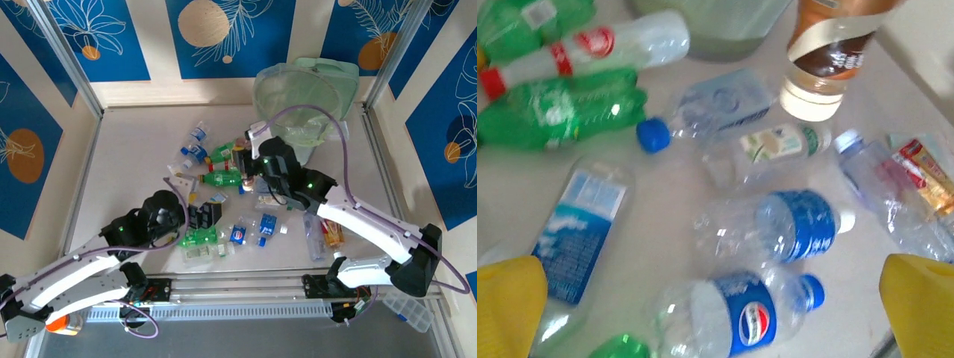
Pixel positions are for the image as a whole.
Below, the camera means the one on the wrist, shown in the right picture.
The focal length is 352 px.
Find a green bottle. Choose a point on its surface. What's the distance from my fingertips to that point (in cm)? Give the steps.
Where the fingertips would meet: at (711, 274), depth ~ 9.4 cm
Green bottle: at (544, 117), depth ~ 27.2 cm
Ahead = object depth - fingertip depth = 27.2 - 9.4 = 17.8 cm
Right of the fingertips ~ -12.7 cm
Down from the fingertips ~ -5.5 cm
Straight-line distance = sqrt(ahead**2 + right**2 + down**2) = sqrt(17.8**2 + (-12.7)**2 + (-5.5)**2) = 22.5 cm
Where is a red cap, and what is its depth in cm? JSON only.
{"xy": [492, 83], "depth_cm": 29.8}
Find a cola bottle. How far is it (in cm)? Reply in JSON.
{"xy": [732, 318], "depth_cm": 23.8}
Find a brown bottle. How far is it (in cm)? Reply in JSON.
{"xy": [848, 1], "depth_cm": 13.9}
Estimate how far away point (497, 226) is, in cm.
26.9
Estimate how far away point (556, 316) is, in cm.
20.8
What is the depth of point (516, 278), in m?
0.082
